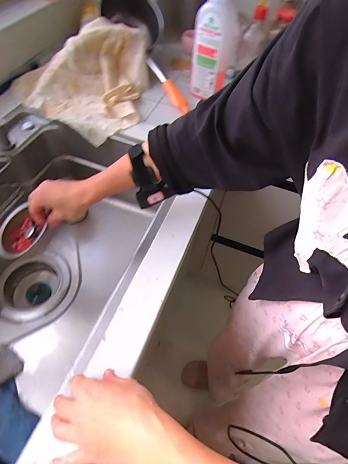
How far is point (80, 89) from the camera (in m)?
0.66
